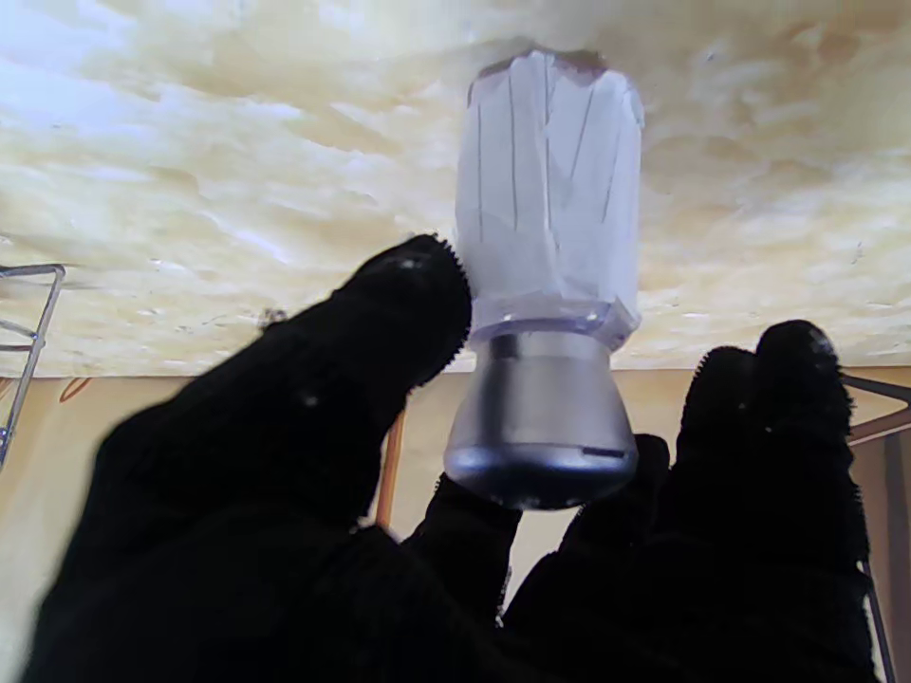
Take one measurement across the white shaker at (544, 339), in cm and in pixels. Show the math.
Physical size ≈ 9.2 cm
Edges: (538, 509), (556, 51)
Size in the image = √((556 − 538)² + (509 − 51)²) = 458 px
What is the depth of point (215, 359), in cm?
35.9
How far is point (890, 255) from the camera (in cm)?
19.3
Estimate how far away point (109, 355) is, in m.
0.349
